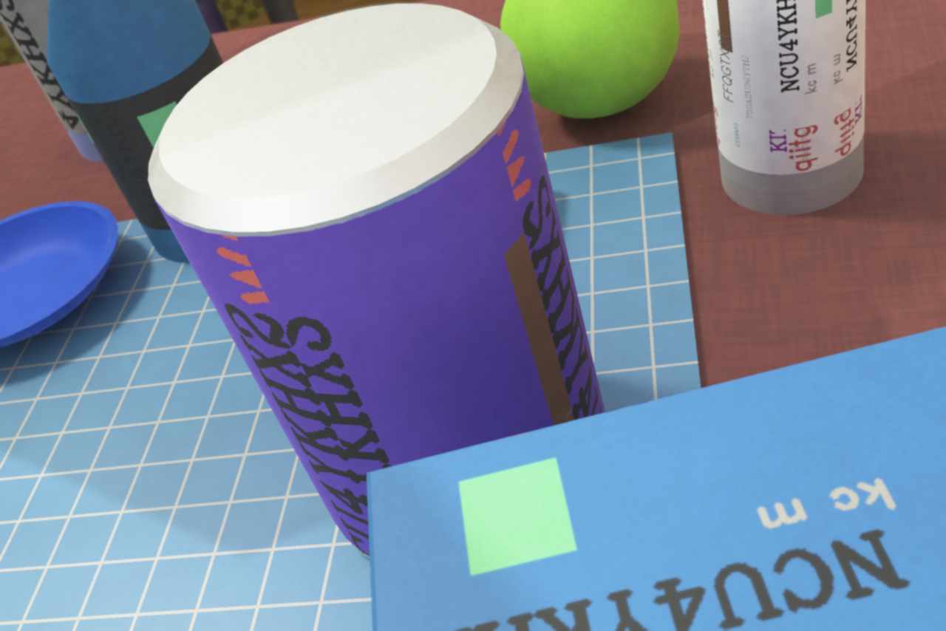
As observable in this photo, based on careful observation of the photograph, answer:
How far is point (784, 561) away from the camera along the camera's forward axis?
0.374ft

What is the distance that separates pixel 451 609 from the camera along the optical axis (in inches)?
4.73

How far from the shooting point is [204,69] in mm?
328

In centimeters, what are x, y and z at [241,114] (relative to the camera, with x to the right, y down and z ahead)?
(-4.4, -3.8, 19.2)

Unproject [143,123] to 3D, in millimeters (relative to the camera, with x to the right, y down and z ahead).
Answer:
(-105, -61, 323)

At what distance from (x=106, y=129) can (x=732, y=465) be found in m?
0.26

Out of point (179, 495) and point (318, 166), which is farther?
point (179, 495)

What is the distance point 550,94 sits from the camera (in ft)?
1.13

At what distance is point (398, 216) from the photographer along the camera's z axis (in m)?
0.17

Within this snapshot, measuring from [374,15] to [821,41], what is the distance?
4.99 inches

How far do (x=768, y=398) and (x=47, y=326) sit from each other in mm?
276

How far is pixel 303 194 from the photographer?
166 mm

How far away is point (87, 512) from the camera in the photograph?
28.2cm

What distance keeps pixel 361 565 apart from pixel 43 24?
26.9 cm

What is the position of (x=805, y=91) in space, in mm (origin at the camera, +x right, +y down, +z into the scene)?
(90, -61, 277)

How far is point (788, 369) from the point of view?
135mm

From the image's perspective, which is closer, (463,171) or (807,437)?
(807,437)

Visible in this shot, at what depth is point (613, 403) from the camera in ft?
0.87

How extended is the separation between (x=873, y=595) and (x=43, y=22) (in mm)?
384

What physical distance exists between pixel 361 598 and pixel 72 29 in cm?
19.4

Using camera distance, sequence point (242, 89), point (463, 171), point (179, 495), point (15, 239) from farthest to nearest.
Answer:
point (15, 239) → point (179, 495) → point (242, 89) → point (463, 171)

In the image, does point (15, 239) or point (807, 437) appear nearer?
point (807, 437)

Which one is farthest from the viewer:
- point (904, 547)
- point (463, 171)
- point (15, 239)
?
point (15, 239)
